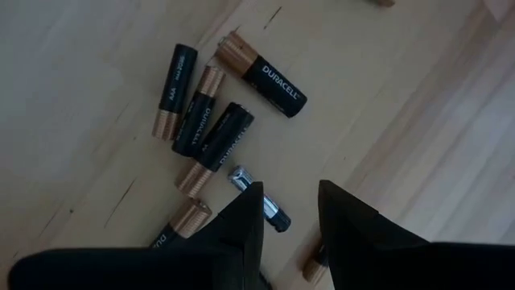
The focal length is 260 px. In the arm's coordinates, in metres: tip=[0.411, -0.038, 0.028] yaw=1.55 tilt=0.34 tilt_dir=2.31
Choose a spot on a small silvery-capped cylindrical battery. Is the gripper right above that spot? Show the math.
Small silvery-capped cylindrical battery: at (240, 177)
Where the gripper would land: (263, 173)
Gap right in the picture ≈ -0.014 m
Gap up in the picture ≈ 0.000 m
Picture right, in the arm's axes = (cos(yaw), sin(yaw)) = (cos(1.55), sin(1.55)) = (0.021, 1.000)
Picture up, in the arm's axes = (-sin(yaw), cos(yaw)) = (-1.000, 0.021)
Move = gap right * picture right + gap up * picture up = -0.014 * (0.021, 1.000) + 0.000 * (-1.000, 0.021) = (0.000, -0.014) m
New position = tip + move = (0.411, -0.038) + (0.000, -0.014) = (0.411, -0.052) m
Length of the move = sqrt(0.000^2 + (-0.014)^2) = 0.014 m
Lined up (within 0.02 m)? 0.014 < 0.02, so yes
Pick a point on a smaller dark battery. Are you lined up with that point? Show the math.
Smaller dark battery: at (187, 143)
Where the gripper would land: (263, 173)
Gap right in the picture ≈ -0.039 m
Gap up in the picture ≈ 0.018 m
Picture right, in the arm's axes = (cos(yaw), sin(yaw)) = (cos(1.55), sin(1.55)) = (0.021, 1.000)
Picture up, in the arm's axes = (-sin(yaw), cos(yaw)) = (-1.000, 0.021)
Move = gap right * picture right + gap up * picture up = -0.039 * (0.021, 1.000) + 0.018 * (-1.000, 0.021) = (-0.019, -0.039) m
New position = tip + move = (0.411, -0.038) + (-0.019, -0.039) = (0.392, -0.077) m
Length of the move = sqrt((-0.019)^2 + (-0.039)^2) = 0.043 m
Lined up (within 0.02 m)? 0.043 >= 0.02, so no
